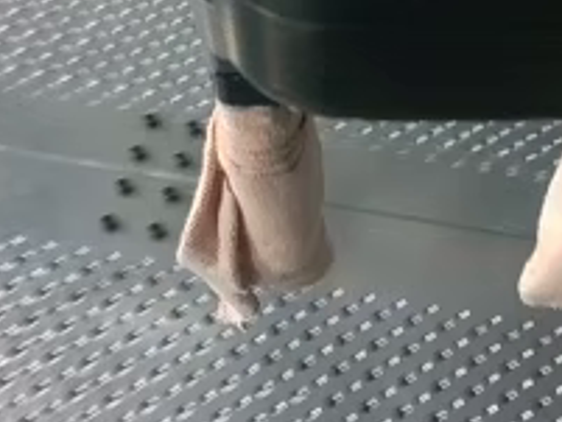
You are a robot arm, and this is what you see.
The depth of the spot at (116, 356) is 0.505 m.
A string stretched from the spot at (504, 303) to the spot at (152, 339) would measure 0.215 m.
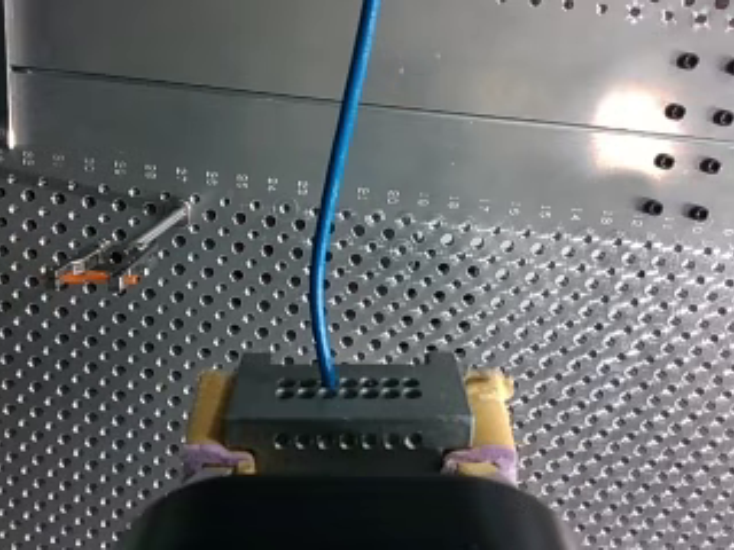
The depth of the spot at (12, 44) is 0.427 m.
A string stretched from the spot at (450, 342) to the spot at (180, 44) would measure 0.264 m.
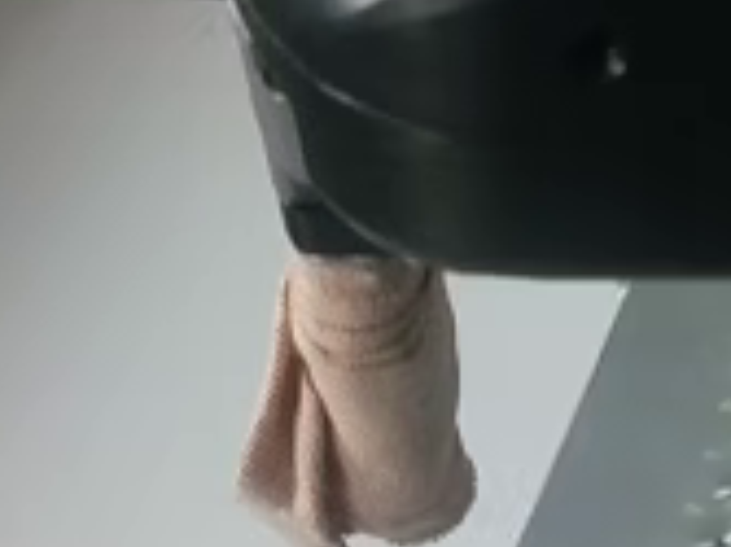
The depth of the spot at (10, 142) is 1.888 m.
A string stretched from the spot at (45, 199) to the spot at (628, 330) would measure 1.430 m.
